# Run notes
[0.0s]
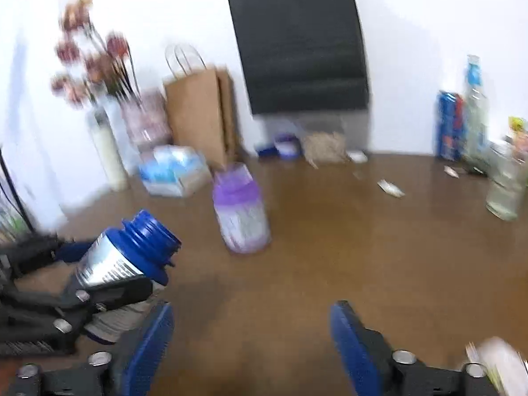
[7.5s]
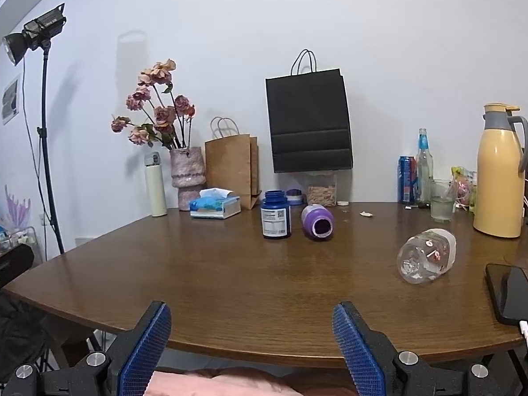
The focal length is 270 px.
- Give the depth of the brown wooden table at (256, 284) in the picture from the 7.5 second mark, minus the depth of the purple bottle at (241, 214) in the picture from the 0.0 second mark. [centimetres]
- 5.2 cm
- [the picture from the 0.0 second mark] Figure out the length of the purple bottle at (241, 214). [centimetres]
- about 11.5 cm
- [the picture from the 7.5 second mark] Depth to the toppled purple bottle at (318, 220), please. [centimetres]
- about 54.5 cm
